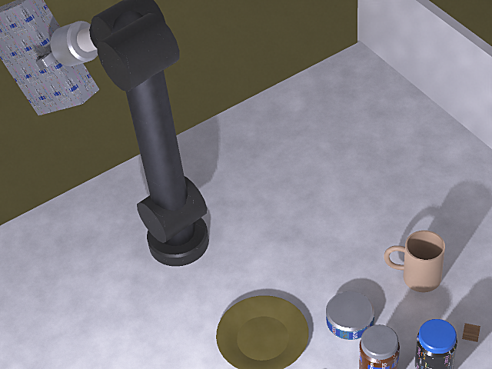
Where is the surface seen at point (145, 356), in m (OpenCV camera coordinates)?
(-0.177, 0.303, 1.759)

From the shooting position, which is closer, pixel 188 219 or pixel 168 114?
pixel 168 114

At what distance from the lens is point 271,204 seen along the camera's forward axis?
1.972m

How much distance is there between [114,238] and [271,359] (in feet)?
1.378

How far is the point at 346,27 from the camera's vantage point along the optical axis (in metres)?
3.268

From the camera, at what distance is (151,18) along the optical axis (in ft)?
5.103

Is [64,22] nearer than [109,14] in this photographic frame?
No

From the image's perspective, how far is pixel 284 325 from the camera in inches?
69.86

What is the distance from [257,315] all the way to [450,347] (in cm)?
36.0

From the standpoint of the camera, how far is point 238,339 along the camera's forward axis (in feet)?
5.783

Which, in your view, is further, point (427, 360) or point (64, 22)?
point (64, 22)

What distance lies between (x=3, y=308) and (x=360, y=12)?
1003mm

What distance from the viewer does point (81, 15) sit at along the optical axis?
3419 mm

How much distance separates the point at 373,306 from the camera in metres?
1.754

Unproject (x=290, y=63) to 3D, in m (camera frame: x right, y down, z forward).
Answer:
(0.140, -0.385, 3.171)

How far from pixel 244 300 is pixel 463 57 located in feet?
2.128

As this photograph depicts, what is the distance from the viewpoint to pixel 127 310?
182.7 centimetres
